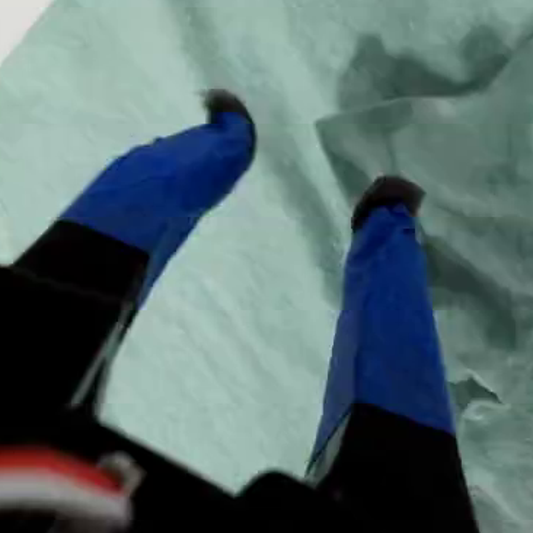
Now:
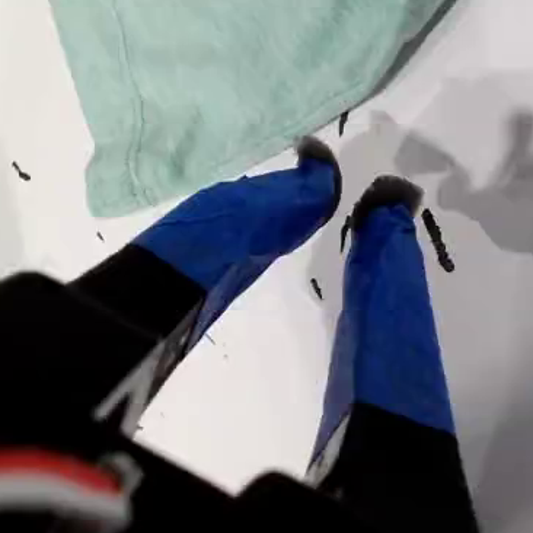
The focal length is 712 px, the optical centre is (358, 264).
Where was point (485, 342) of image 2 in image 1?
out of view
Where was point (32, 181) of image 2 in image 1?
out of view
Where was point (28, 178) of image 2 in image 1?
out of view
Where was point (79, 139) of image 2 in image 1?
out of view
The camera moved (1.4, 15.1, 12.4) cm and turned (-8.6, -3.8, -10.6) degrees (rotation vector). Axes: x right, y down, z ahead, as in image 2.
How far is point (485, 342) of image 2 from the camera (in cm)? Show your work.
Match in image 1: out of view, so can't triangulate
Depth ≈ 18.6 cm
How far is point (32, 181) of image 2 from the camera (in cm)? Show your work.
Match in image 1: out of view, so can't triangulate
Depth ≈ 25.9 cm
